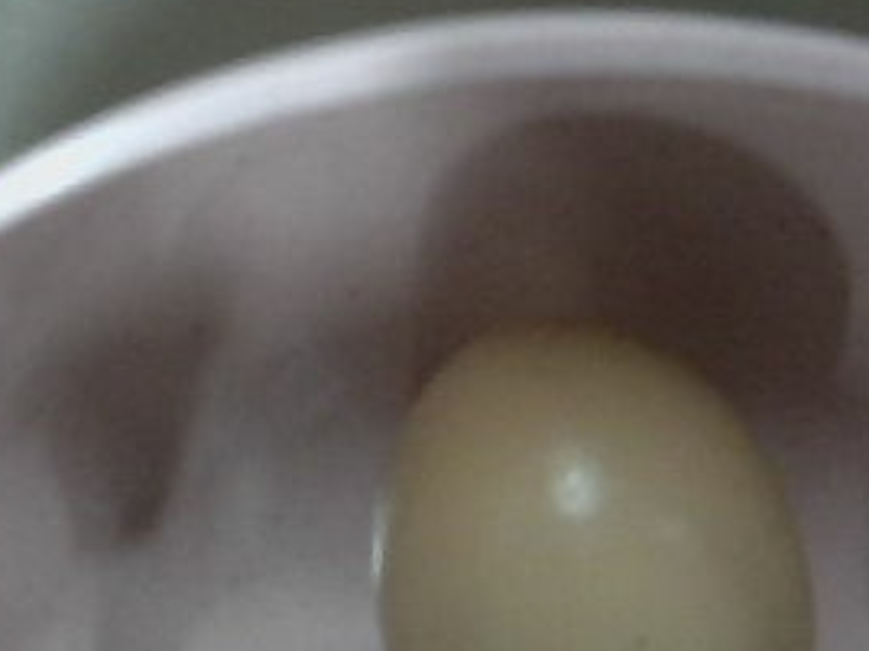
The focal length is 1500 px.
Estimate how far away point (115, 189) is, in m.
0.144
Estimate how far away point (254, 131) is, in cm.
14.3
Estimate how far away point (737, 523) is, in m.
0.140
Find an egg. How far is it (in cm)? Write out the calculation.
Position in the image: (595, 604)
Edge pixels: (377, 607), (812, 607)
Size in pixels = 812 - 377 = 435 px
True size ≈ 4.2 cm
Depth = focal length · true size / size in pixels = 1500 · 4.2 / 435 = 14.5 cm
